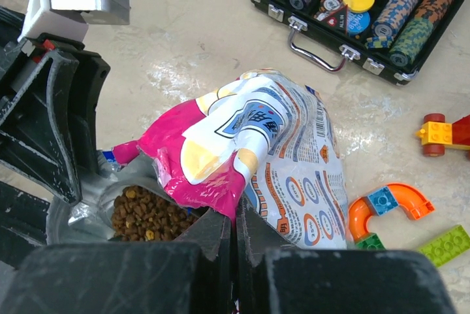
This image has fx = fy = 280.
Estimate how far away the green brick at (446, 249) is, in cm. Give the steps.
Real size ~ 3.3 cm
Edges: (439, 236), (452, 258)
Size in pixels = sqrt((452 - 439)**2 + (258 - 236)**2) = 26 px
Depth = focal length * real size / size in pixels = 280 * 3.3 / 26 = 35.5 cm
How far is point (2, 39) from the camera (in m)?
0.204
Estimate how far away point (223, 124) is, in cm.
14.6
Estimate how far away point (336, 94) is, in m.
0.461
